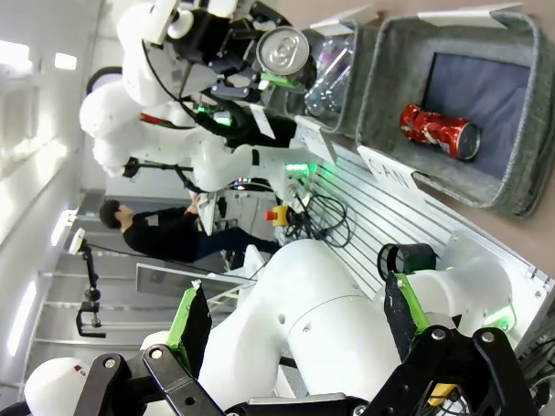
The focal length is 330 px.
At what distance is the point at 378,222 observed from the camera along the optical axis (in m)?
0.72

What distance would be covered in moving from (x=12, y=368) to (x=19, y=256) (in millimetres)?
1146

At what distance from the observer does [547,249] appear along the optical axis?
311 mm

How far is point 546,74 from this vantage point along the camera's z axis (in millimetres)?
241

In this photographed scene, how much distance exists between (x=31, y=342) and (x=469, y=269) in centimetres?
332.0

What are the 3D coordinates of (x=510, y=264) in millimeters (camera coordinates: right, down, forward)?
(325, 77, 381)

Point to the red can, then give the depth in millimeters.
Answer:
(438, 133), 407 millimeters

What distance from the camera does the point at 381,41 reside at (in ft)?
1.50

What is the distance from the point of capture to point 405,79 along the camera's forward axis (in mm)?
494

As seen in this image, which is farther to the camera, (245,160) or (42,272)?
(42,272)

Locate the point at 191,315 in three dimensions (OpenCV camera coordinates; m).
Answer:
(-0.034, 0.043, 0.124)

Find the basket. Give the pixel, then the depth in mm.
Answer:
(392, 77), 492 mm

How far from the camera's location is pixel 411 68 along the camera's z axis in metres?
0.48

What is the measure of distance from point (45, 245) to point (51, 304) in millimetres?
826

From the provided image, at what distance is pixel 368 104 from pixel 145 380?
1.629 ft

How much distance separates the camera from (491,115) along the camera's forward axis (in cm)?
36.9

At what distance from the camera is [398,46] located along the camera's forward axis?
0.47 metres

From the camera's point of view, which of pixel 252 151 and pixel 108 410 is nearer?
pixel 108 410

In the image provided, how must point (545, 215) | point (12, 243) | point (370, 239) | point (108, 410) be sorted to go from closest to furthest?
point (108, 410)
point (545, 215)
point (370, 239)
point (12, 243)
